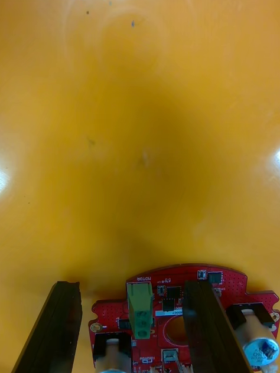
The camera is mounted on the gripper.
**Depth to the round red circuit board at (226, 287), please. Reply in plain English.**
Relative to the camera, the round red circuit board at (226, 287) sits at a depth of 11cm.

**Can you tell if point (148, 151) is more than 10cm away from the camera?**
no

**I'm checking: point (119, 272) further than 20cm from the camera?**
no

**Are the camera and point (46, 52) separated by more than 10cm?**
no

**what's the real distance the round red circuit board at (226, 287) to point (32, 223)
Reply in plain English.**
The actual distance between the round red circuit board at (226, 287) and point (32, 223) is close to 9cm.

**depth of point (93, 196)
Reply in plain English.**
The camera sees point (93, 196) at a depth of 8cm.

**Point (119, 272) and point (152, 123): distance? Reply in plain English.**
The straight-line distance between point (119, 272) and point (152, 123) is 7cm.

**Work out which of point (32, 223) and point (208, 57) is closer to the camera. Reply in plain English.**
Of point (32, 223) and point (208, 57), the lower depth value goes to point (208, 57).

